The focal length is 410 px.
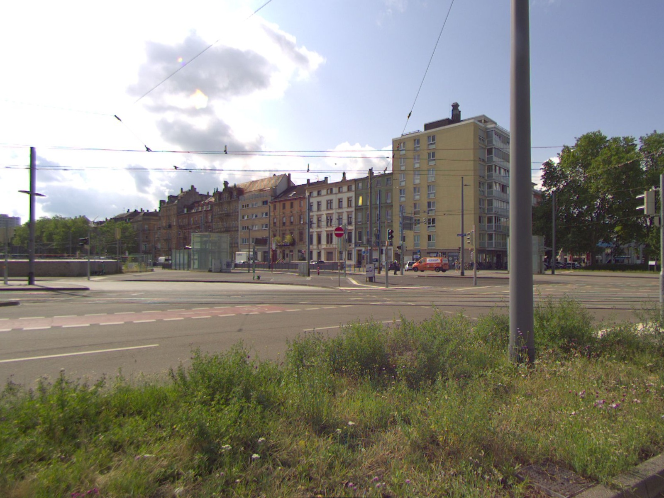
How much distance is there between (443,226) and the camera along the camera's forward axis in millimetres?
66960

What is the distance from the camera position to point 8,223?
23919 mm

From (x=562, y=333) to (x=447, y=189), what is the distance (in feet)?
208

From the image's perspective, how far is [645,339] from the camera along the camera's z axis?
20.4ft

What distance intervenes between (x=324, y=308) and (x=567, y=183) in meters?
61.8

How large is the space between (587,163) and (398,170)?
29.5m

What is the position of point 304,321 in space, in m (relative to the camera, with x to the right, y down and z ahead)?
(-0.64, 1.66, 9.67)

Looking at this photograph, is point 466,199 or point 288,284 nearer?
point 288,284

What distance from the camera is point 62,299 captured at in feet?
49.1

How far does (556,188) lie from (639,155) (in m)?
16.9

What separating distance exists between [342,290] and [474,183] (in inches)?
2074

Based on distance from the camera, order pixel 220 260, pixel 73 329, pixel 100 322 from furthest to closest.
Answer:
1. pixel 220 260
2. pixel 100 322
3. pixel 73 329

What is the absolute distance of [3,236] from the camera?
934 inches

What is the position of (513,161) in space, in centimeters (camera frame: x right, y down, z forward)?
(230, -106, 512)

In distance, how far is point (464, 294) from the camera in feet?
54.5

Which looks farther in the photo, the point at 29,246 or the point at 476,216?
the point at 476,216

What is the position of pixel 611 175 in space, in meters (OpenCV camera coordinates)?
(37.19, -9.41, 53.53)

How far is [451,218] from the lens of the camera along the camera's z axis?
66013 millimetres

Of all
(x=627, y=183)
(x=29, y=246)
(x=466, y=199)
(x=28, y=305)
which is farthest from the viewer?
(x=466, y=199)

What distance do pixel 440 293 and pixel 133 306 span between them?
11.6m

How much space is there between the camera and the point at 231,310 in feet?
37.8

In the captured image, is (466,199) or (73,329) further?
(466,199)

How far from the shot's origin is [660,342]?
20.7 ft
